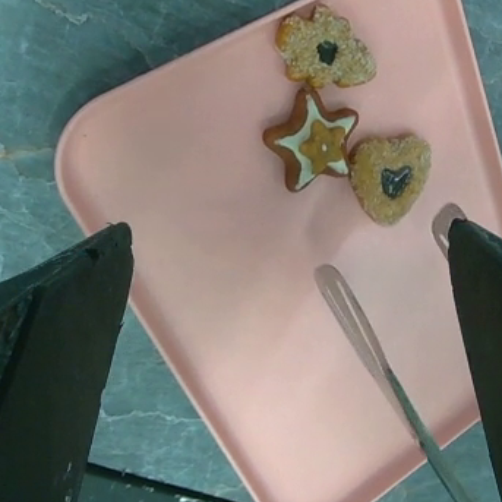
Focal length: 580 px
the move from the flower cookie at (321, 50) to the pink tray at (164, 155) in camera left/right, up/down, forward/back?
7 centimetres to the left, then 5 centimetres down, then 1 centimetre back

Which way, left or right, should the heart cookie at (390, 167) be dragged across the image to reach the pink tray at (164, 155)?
left

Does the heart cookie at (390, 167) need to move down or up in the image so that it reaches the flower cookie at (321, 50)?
up

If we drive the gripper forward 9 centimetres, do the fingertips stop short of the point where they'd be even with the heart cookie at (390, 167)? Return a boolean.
true

